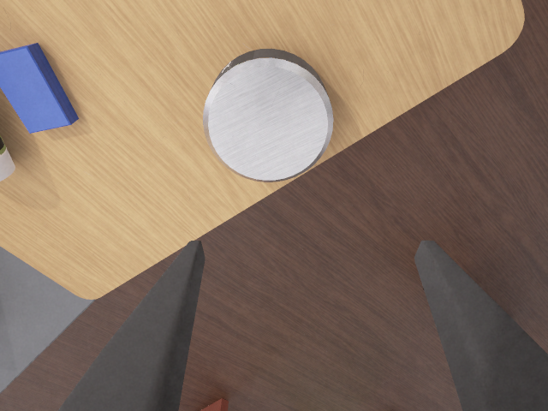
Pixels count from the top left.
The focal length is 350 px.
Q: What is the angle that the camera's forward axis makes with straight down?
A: About 35°
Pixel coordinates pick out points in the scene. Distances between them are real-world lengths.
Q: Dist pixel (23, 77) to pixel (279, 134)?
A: About 7 in
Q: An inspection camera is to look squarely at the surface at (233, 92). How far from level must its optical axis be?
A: About 90°
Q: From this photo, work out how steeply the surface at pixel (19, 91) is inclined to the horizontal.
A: About 0°
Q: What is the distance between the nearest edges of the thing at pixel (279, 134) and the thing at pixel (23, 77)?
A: About 4 in
